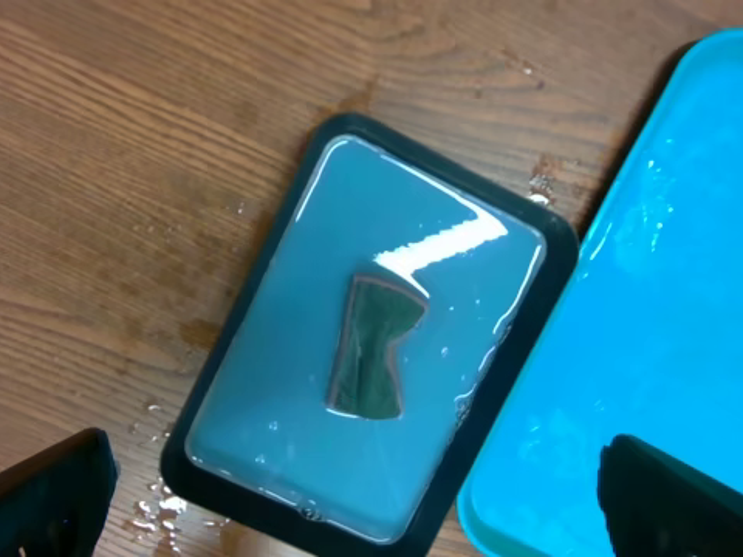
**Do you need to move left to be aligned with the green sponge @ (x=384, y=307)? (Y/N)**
N

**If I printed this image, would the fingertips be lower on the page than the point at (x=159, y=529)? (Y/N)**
N.

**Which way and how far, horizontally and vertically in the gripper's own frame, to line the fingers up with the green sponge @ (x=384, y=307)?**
Shift 1.9 cm right and 9.9 cm down.

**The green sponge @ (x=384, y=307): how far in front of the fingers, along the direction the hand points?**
Close to 23.6 cm.

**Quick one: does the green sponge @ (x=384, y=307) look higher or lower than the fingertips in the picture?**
The green sponge @ (x=384, y=307) is higher in the picture.

